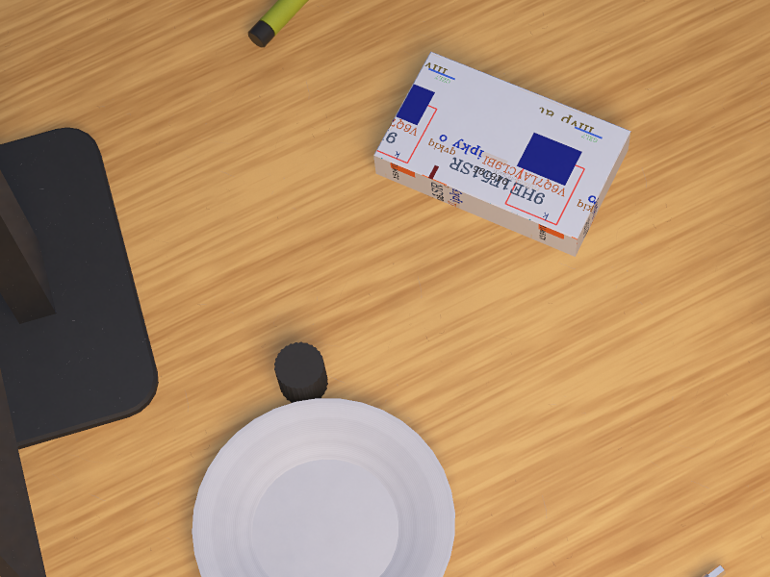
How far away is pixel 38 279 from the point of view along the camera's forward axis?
3.877 feet

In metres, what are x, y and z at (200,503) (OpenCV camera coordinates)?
(-0.115, 0.135, 1.154)

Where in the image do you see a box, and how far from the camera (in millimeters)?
(502, 153), 1230 millimeters

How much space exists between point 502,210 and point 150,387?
0.847ft

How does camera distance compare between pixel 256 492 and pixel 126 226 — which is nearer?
pixel 256 492

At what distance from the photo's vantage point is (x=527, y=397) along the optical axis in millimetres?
1191

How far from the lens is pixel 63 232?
1.25 metres

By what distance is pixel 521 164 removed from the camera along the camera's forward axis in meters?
1.23

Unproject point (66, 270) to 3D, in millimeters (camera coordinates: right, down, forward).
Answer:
(-213, -12, 1234)

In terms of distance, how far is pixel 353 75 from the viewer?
129.3 centimetres

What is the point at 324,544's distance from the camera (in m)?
1.16

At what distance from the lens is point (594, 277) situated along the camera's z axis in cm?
122.2

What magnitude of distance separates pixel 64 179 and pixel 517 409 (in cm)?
34.9

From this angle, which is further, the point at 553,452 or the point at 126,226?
the point at 126,226

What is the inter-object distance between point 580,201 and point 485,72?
13.4 cm

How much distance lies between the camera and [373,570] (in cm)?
114.7

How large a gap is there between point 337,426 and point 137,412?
13.2 cm
